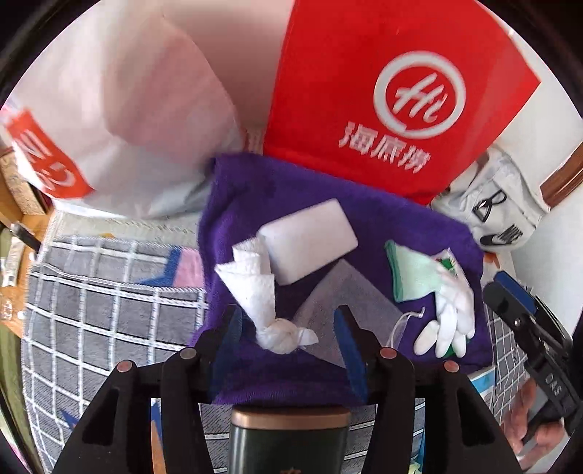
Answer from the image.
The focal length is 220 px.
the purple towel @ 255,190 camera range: 19.4 centimeters
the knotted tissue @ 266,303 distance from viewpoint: 15.3 centimeters
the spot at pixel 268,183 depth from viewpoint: 20.3 centimeters
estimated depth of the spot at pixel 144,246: 18.2 centimeters
